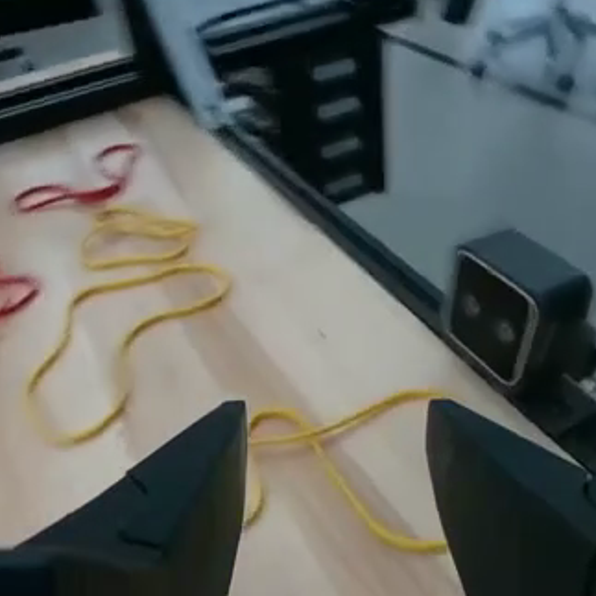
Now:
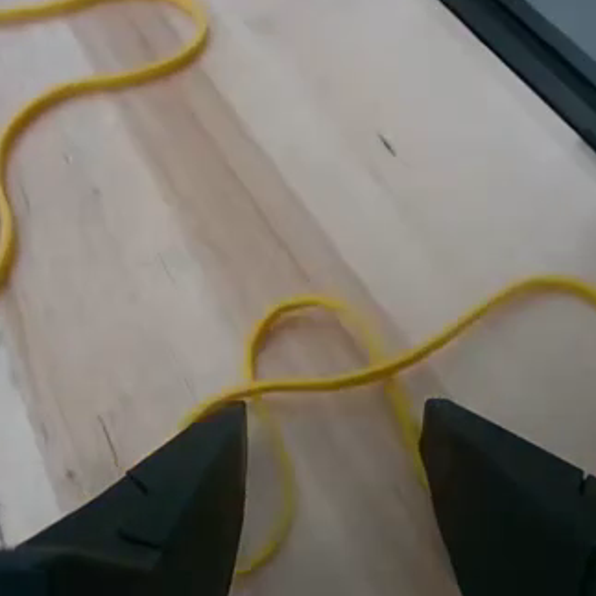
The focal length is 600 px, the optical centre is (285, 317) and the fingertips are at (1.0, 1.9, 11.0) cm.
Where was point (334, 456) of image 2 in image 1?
[286, 478]
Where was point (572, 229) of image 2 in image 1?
[419, 369]
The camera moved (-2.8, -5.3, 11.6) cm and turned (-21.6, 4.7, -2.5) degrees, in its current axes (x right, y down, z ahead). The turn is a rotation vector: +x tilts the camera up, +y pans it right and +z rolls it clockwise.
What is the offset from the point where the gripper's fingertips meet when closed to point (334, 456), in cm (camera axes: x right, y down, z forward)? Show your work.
Match in image 1: (286, 478)
Lens distortion: small
Without the rotation = (286, 478) rotated by (21.6, -4.7, 2.5) degrees = (235, 247)
Disparity in y = 247 - 456 = -209 px
Pixels from centre = 247 - 317 = -70 px
Depth = (focal length * move down - pixels from centre * move ahead) / disparity = (600 * (-5.3) - (-70) * 11.6) / (-209) = (-3180 - (-812)) / (-209) = -2368 / (-209) = 11.3 cm
Right of the camera = (x - centre x) * depth / focal length = (334 - 285) * 11.3 / 600 = 0.9 cm
Down from the camera = (y - centre y) * depth / focal length = (456 - 317) * 11.3 / 600 = 2.6 cm
Offset = (right, down, depth) - fingertips = (0.9, 2.6, 11.3) - (1.0, 1.9, 11.0) = (-0.1, 0.7, 0.3) cm
Between the fingers? yes
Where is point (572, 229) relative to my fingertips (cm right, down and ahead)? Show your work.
Match in image 1: (419, 369)
Lens distortion: small
Without the rotation = (419, 369) rotated by (21.6, -4.7, 2.5) degrees = (374, 144)
Disparity in x = 374 - 572 = -198 px
Pixels from centre = 374 - 285 = 89 px
Depth = (focal length * move right - pixels from centre * move ahead) / disparity = (600 * (-2.8) - 89 * 11.6) / (-198) = (-1680 - 1032.4) / (-198) = -2712.4 / (-198) = 13.7 cm
Right of the camera = (x - centre x) * depth / focal length = (572 - 285) * 13.7 / 600 = 6.6 cm
Down from the camera = (y - centre y) * depth / focal length = (229 - 317) * 13.7 / 600 = -2.0 cm
Offset = (right, down, depth) - fingertips = (6.6, -2.0, 13.7) - (1.0, 1.9, 11.0) = (5.6, -3.9, 2.7) cm
Between the fingers? no
